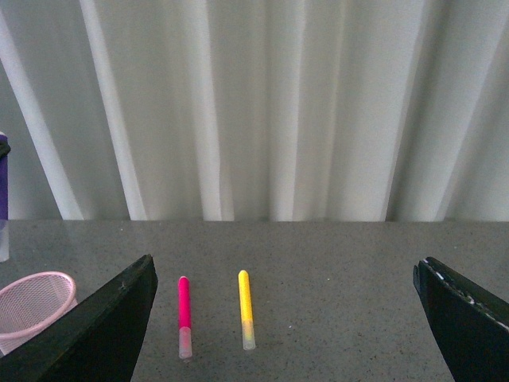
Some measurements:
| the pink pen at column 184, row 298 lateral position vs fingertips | 110 mm left. |
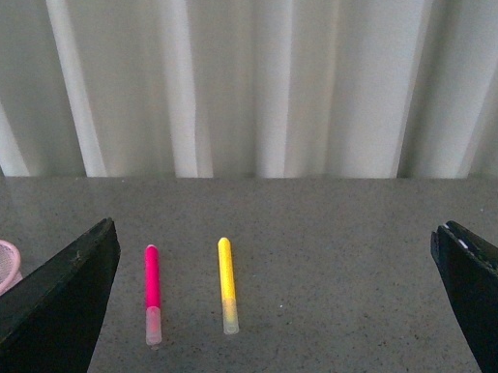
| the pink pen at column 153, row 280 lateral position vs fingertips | 108 mm left. |
